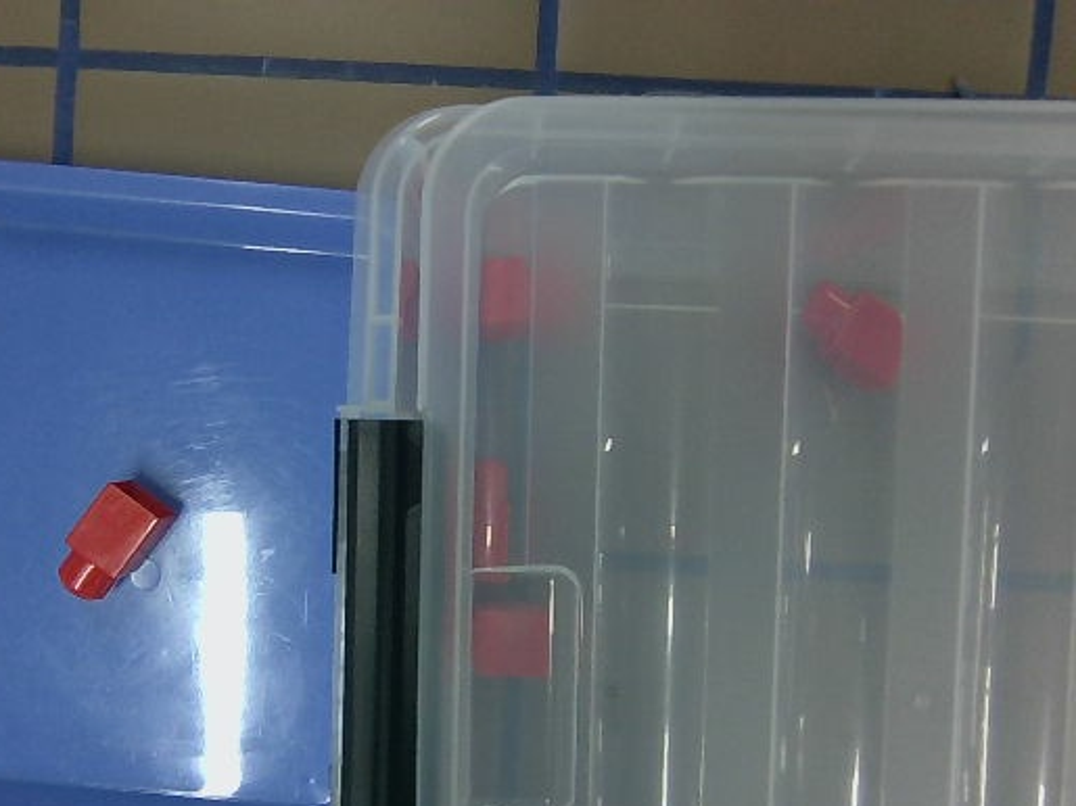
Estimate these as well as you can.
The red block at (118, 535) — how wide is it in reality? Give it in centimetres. 3.5 centimetres
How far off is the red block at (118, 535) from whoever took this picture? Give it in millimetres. 459 millimetres
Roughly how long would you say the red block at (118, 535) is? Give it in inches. 2.4 inches
